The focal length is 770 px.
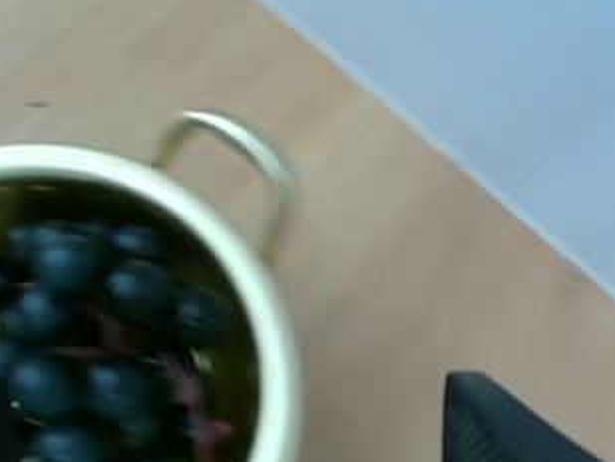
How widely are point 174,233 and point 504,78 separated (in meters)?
0.142

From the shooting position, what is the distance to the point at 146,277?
0.822 feet

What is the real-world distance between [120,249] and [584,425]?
21.0 cm

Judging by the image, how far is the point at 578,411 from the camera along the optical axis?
33.3 cm

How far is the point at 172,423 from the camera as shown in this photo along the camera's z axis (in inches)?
9.72

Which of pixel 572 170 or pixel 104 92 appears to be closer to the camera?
pixel 572 170

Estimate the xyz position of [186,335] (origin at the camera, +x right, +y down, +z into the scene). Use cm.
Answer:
(-3.9, 3.4, 25.2)

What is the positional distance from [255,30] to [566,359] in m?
0.211

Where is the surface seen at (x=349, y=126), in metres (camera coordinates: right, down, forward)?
(0.020, -0.050, 0.364)

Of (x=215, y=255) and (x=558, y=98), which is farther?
(x=558, y=98)

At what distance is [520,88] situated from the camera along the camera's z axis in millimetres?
298

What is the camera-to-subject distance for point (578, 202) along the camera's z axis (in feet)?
1.066

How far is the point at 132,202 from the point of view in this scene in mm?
261

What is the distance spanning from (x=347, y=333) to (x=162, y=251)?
0.339 feet

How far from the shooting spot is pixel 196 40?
0.368 m

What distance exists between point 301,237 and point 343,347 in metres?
0.051

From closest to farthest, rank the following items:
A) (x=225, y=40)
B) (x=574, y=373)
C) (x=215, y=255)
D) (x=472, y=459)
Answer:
(x=472, y=459), (x=215, y=255), (x=574, y=373), (x=225, y=40)

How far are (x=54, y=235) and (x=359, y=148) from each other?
158 millimetres

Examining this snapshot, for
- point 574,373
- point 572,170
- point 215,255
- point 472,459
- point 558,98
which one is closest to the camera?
point 472,459

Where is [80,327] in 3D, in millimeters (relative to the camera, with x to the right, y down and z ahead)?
(-71, 30, 244)

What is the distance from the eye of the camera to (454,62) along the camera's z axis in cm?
31.4

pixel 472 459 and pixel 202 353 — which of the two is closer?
pixel 472 459

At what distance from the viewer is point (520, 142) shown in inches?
12.71
